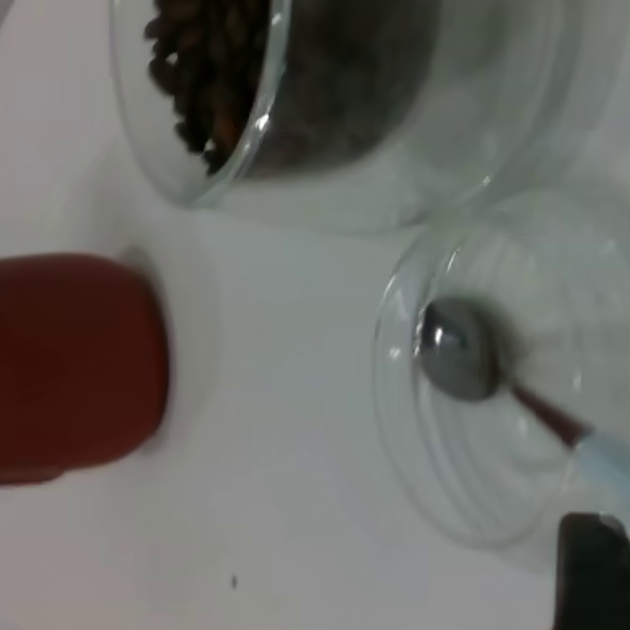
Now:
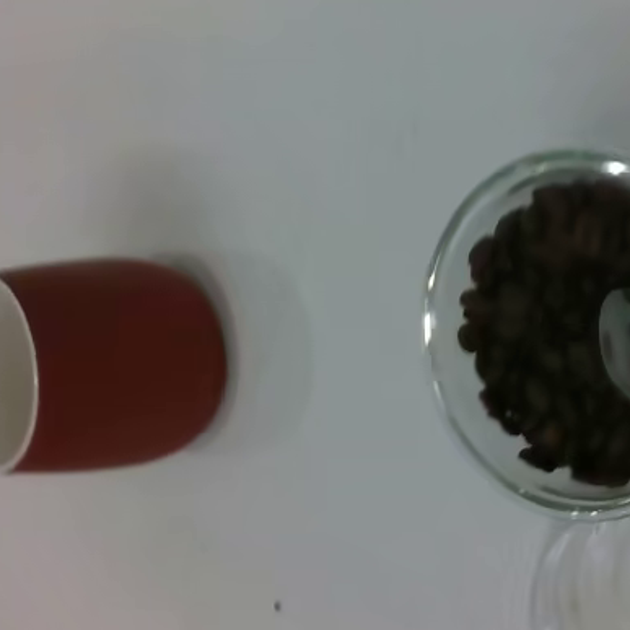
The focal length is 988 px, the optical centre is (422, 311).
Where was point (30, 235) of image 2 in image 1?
hidden
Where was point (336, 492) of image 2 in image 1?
[255, 425]
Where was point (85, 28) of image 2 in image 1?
[50, 86]
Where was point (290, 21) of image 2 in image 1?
out of view
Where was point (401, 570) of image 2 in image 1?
[313, 482]
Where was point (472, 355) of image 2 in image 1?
[169, 98]
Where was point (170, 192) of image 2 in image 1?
[113, 196]
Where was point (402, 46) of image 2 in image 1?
out of view
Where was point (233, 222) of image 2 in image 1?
[152, 194]
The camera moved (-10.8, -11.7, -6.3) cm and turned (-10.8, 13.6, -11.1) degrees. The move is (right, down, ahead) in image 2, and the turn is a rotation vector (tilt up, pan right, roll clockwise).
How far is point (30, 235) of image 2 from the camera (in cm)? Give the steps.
Match in image 1: hidden, so can't triangulate
Estimated depth ~ 54.6 cm
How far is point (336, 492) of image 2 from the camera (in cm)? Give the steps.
Match in image 1: (255, 425)
Lens distortion: small
Corrected for the turn = (255, 425) rotated by (10.8, -13.6, 11.1) degrees = (-2, 179)
Shift in x = -2 - 336 = -338 px
Pixels from centre = -2 - 422 = -424 px
Depth = (focal length * move right - pixels from centre * move ahead) / shift = (988 * (-10.8) - (-424) * (-6.3)) / (-338) = (-10670.4 - 2671.2) / (-338) = -13341.6 / (-338) = 39.5 cm
